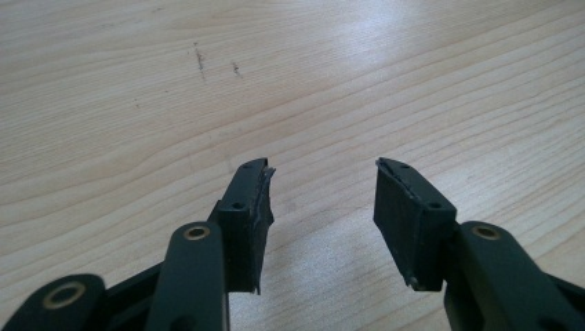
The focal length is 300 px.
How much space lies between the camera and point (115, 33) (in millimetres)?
219

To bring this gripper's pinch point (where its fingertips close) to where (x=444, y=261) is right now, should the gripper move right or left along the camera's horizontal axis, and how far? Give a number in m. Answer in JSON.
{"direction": "right", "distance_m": 0.028}

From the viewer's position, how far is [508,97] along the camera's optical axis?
0.165 m

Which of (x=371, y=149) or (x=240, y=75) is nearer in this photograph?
(x=371, y=149)

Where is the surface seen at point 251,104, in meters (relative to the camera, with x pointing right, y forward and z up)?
(-0.024, 0.175, 0.036)

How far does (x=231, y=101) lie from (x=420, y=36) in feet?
0.428

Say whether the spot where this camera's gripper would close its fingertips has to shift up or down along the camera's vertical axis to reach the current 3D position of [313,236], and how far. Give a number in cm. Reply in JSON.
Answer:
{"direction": "down", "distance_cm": 2.9}

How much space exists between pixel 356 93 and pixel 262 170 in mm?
101

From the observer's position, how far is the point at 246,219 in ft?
0.240

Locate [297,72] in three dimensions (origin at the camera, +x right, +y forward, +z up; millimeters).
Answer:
(3, 186, 58)

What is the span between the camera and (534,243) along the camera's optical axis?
0.406 ft

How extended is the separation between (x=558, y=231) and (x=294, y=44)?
17.2 centimetres

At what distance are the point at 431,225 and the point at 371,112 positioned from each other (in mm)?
104

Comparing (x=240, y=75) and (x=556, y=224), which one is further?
(x=240, y=75)

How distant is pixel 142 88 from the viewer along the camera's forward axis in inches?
7.37

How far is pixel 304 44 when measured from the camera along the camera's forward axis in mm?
199

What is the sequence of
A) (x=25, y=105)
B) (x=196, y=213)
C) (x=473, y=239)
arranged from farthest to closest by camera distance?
(x=25, y=105), (x=196, y=213), (x=473, y=239)

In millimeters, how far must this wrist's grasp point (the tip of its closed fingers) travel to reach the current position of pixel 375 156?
51

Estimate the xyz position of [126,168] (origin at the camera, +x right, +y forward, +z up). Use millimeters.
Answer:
(-88, 157, -2)

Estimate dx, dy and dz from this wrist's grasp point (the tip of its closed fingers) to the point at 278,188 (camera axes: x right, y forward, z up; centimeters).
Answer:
(-1.7, 3.4, -0.9)

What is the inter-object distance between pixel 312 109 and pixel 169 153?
8.2 cm

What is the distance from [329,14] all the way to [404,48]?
0.062 metres

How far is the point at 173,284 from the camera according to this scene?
0.179 ft

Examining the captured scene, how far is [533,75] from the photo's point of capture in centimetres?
17.2

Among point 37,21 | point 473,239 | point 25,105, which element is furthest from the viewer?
point 37,21

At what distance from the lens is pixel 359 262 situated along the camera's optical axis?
12.5cm

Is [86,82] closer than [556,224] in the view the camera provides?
No
